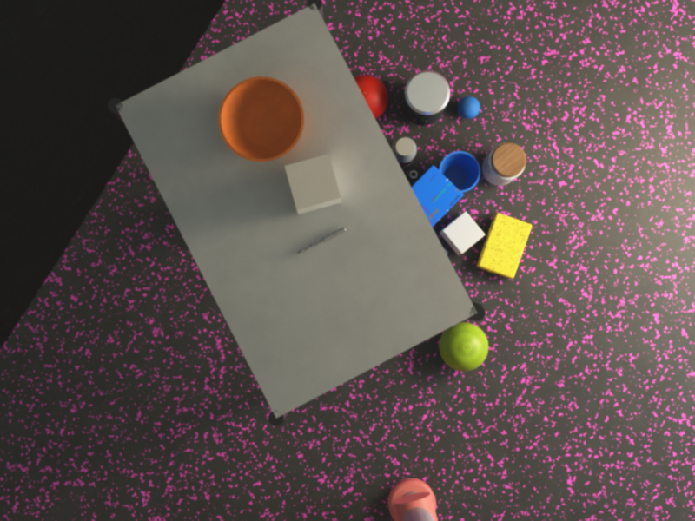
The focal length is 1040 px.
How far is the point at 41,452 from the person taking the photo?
1.788 meters

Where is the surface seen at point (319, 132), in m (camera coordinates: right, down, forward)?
(-0.033, -0.149, 1.208)

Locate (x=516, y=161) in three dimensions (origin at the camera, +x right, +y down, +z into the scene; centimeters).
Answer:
(27.6, -16.1, 170.0)

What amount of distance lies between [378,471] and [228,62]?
2.784ft

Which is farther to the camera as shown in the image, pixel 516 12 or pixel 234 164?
pixel 516 12

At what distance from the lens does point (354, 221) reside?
1203 mm

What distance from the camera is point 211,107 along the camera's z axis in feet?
3.966

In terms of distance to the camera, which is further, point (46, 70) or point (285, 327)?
point (46, 70)

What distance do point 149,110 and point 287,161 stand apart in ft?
0.558

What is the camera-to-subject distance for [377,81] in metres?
1.760

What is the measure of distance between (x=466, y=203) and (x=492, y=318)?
8.01 inches

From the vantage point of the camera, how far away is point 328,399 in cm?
179.2

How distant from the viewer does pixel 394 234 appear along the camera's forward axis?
3.944 ft

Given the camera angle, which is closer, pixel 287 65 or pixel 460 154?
pixel 287 65

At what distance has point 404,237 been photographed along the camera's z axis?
3.943 ft

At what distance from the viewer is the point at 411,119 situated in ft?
5.865

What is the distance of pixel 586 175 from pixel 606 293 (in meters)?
0.208

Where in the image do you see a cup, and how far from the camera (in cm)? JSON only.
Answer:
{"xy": [460, 170], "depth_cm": 180.7}
